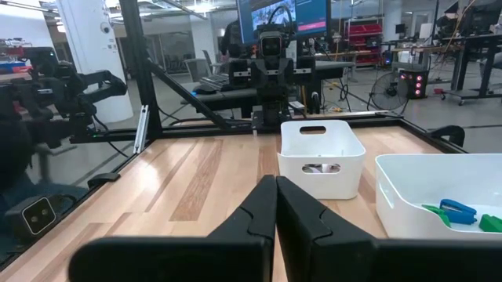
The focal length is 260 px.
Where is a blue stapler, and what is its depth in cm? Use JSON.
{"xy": [460, 214], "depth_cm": 33.3}
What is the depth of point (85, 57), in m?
3.293
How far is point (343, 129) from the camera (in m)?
0.519
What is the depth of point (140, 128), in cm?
71.6
